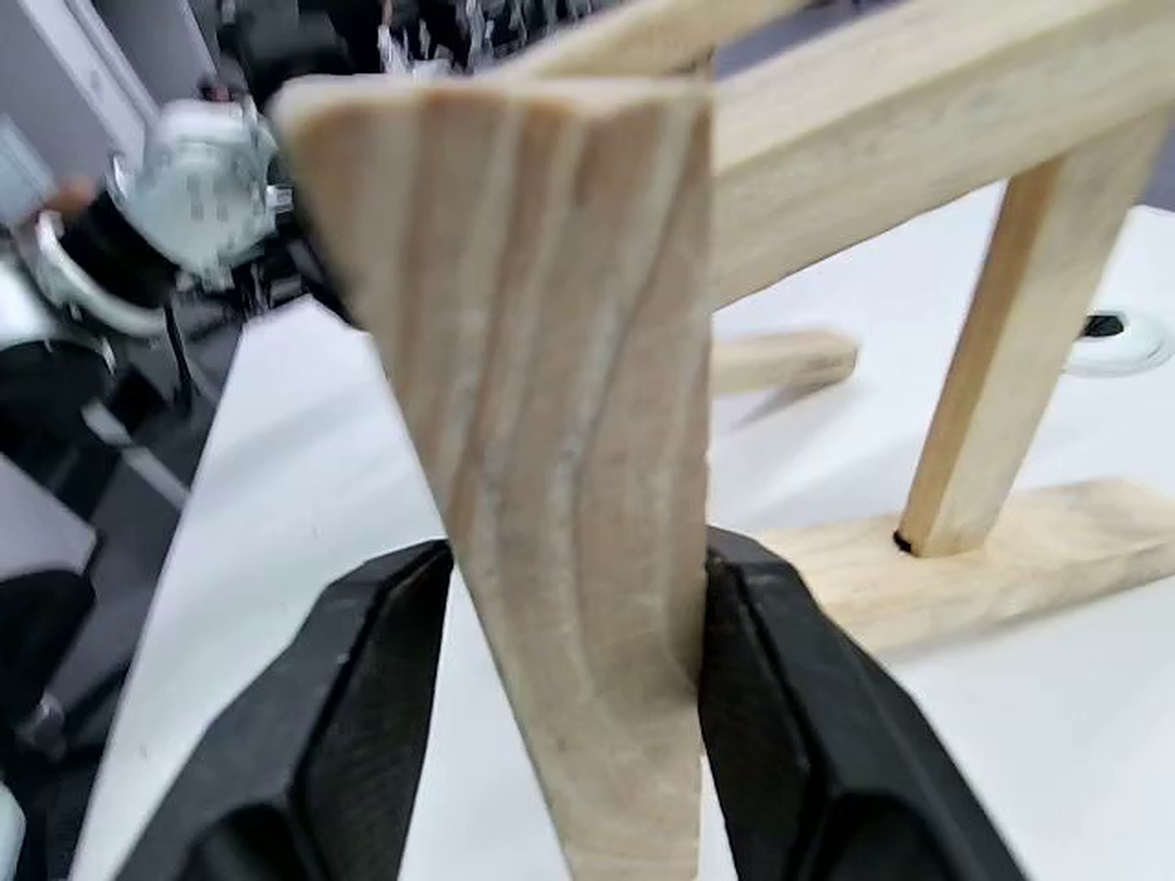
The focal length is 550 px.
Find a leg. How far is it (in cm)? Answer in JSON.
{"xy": [1010, 347], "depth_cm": 13.9}
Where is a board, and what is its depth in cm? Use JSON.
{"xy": [531, 402], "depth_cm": 6.4}
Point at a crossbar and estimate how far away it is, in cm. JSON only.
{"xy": [918, 129], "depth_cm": 9.1}
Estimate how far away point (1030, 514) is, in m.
0.202
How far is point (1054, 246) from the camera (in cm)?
12.2
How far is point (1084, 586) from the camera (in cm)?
18.5
